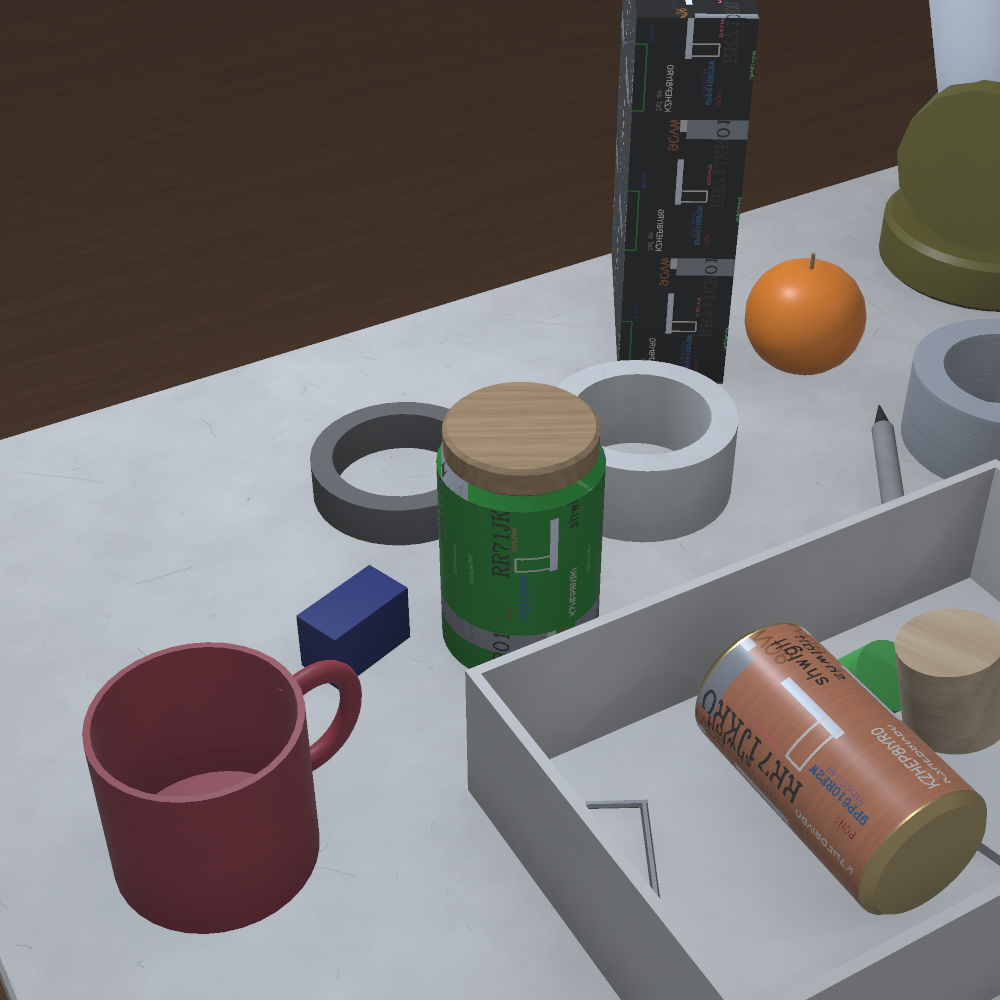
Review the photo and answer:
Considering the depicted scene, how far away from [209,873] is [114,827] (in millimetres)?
42

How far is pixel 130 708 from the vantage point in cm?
68.2

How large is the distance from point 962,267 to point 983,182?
0.056 metres

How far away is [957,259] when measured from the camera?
3.386ft

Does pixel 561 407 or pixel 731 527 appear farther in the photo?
pixel 731 527

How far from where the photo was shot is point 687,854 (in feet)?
2.276

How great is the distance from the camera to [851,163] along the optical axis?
2.885 m

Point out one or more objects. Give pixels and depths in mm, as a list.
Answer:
- block (355, 622): 766 mm
- can (840, 769): 652 mm

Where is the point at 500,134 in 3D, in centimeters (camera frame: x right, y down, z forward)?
(0.1, -67.9, 298.3)

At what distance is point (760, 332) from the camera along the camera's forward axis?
0.962 metres

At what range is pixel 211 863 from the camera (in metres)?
0.639

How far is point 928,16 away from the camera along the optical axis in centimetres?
342.3

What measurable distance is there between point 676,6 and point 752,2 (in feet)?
0.135

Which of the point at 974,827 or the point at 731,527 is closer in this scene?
the point at 974,827

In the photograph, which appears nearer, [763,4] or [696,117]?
[696,117]

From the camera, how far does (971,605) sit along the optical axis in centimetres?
81.9

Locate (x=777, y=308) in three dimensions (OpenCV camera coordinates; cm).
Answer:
(16.4, -11.3, 95.0)

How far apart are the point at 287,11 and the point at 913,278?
2.666 meters
